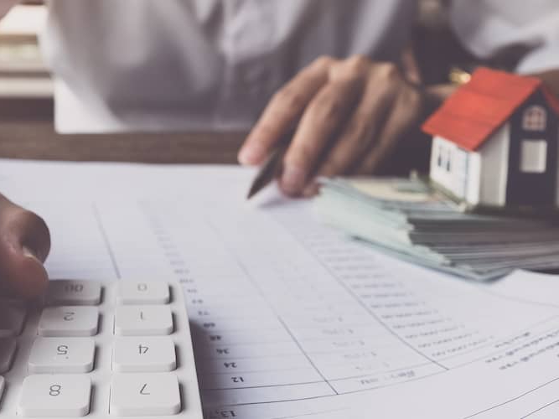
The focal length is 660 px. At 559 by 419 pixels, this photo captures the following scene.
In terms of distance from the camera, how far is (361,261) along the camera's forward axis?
38cm

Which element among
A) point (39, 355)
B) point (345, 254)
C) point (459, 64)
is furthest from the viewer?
point (459, 64)

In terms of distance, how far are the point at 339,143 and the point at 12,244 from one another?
0.35m

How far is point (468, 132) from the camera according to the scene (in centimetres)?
40

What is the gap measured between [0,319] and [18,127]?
436 millimetres

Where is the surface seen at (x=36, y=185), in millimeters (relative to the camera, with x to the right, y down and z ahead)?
(-171, -17, 455)

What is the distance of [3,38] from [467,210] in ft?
11.6

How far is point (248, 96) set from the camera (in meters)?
0.89

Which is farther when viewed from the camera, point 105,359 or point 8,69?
point 8,69

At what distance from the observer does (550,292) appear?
33 cm

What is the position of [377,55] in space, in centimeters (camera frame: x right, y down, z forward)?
(14, -21, 92)

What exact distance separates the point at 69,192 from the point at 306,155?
0.61ft

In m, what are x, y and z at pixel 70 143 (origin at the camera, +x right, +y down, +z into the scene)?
(-0.18, -0.06, 0.57)

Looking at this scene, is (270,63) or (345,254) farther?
(270,63)

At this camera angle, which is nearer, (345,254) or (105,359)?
(105,359)

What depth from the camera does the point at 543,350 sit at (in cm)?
27

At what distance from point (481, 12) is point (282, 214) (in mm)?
730

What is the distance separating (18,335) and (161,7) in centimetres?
68

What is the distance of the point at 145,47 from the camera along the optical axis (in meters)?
0.84

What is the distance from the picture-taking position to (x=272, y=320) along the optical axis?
0.95 feet

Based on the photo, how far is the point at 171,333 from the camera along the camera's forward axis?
0.24m

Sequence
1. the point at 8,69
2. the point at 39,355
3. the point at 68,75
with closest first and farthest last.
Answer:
the point at 39,355 < the point at 68,75 < the point at 8,69

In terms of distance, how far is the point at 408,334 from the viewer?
286 mm
